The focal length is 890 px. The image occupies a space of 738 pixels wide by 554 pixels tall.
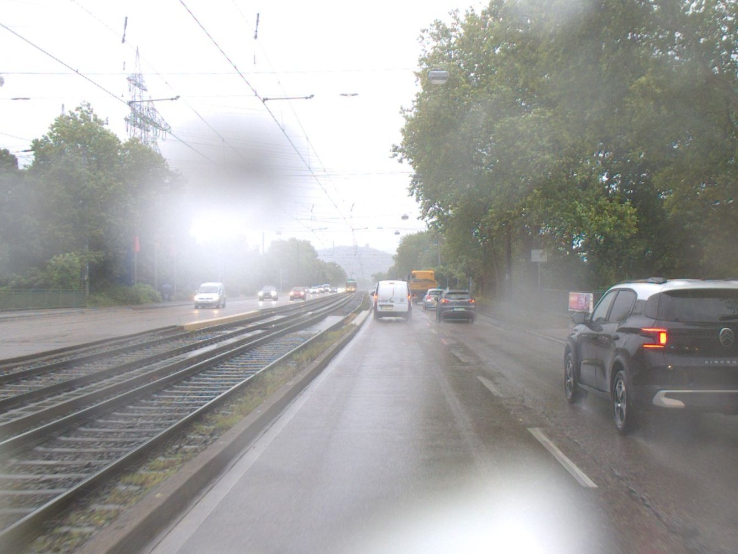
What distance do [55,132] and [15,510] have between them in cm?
7381

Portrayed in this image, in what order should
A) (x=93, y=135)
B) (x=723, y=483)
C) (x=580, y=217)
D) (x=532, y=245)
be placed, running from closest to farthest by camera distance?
1. (x=723, y=483)
2. (x=580, y=217)
3. (x=532, y=245)
4. (x=93, y=135)

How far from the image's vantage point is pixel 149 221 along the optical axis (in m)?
73.0

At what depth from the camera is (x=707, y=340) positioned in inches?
325

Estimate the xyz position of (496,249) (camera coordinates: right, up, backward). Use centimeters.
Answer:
(1043, 217, -7280)

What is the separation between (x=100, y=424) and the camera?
464 inches

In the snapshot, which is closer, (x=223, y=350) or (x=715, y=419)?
(x=715, y=419)

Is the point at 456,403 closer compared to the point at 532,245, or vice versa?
the point at 456,403

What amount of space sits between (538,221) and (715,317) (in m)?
52.0

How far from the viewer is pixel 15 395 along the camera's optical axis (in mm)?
15133

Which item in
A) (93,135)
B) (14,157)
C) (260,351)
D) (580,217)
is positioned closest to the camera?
(260,351)

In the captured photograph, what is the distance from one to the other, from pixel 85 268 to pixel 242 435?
5913cm

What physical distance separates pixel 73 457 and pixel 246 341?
1776cm

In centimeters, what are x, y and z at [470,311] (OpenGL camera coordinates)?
(446, -146, -3924)

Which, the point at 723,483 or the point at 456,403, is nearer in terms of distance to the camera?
the point at 723,483

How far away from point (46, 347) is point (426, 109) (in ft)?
109

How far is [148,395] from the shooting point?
14656mm

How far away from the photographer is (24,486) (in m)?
8.30

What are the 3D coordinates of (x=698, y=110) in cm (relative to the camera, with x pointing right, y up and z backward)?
(1004, 483, -2669)

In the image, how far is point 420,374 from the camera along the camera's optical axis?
15567 mm

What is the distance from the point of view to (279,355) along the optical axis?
22389mm

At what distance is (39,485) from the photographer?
8275 millimetres

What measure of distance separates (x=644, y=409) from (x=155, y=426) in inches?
244
